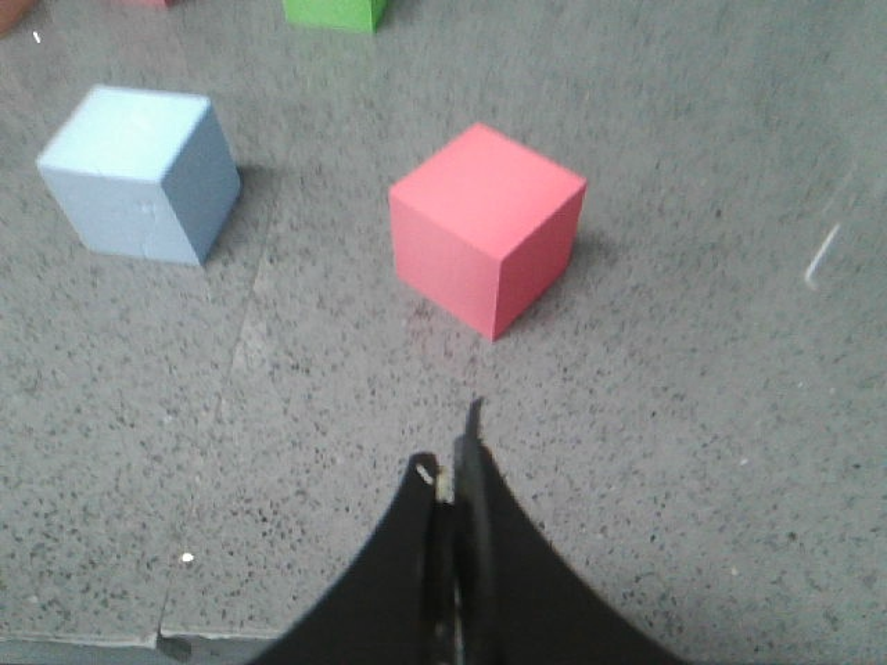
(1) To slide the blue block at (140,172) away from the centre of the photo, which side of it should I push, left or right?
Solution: right
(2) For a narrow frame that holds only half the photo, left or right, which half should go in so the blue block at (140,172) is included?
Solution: left
